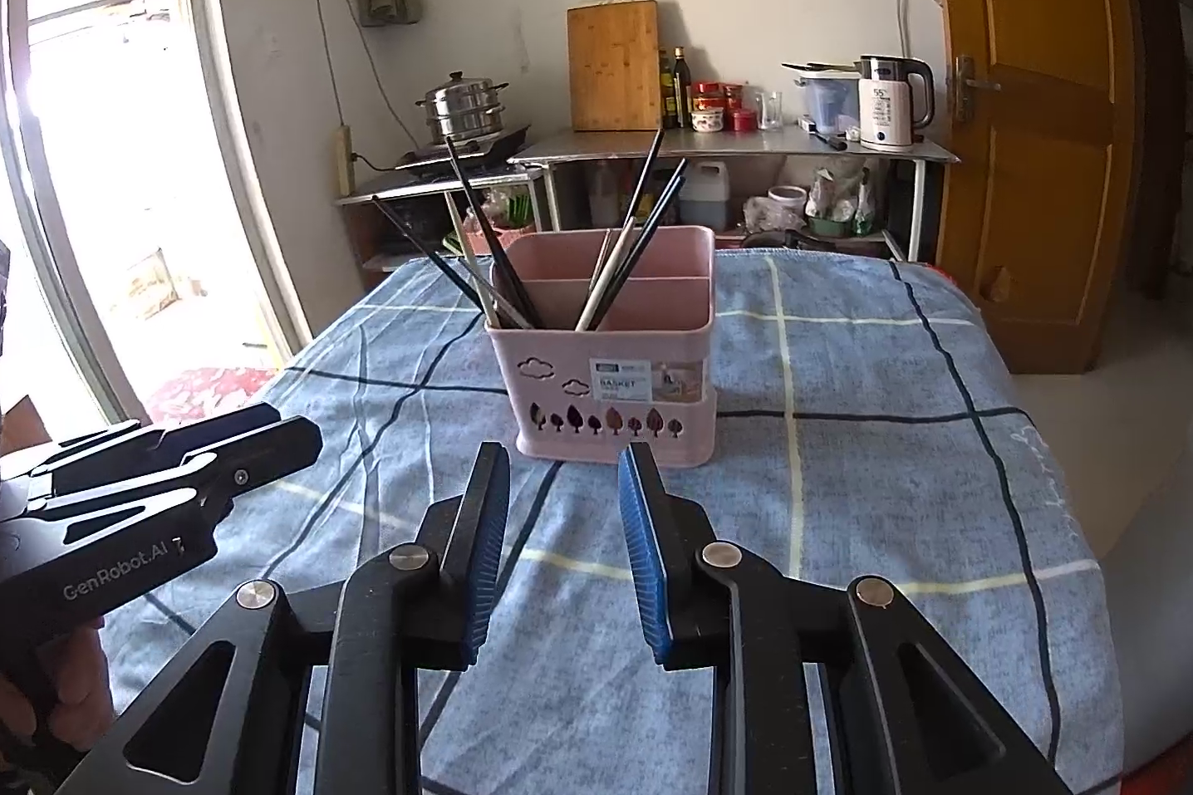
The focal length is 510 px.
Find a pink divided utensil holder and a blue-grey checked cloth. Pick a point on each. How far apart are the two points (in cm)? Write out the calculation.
Pink divided utensil holder: pixel (588, 394), depth ≈ 34.0 cm
Blue-grey checked cloth: pixel (875, 442), depth ≈ 31.8 cm
Difference across the image ≈ 21.5 cm
Depth difference = 34.0 - 31.8 = 2.2 cm
Total distance = √(difference across the image² + depth difference²) = √(21.5² + 2.2²) = 21.6 cm
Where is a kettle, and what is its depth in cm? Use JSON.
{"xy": [888, 124], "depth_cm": 98.0}
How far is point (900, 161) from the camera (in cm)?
130.0
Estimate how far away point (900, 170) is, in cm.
129.2
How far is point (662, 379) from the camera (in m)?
0.317
